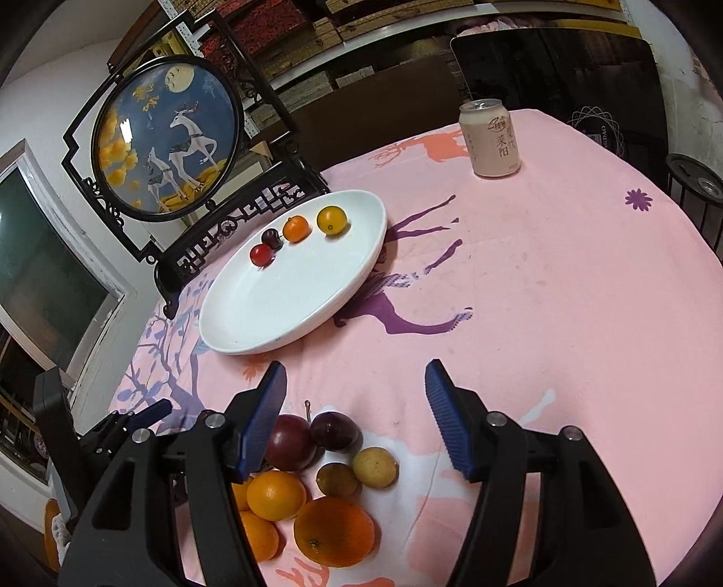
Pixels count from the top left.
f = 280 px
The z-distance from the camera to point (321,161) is 1.08 m.
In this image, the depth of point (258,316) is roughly 0.30 m.
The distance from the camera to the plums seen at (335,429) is 0.15 m.
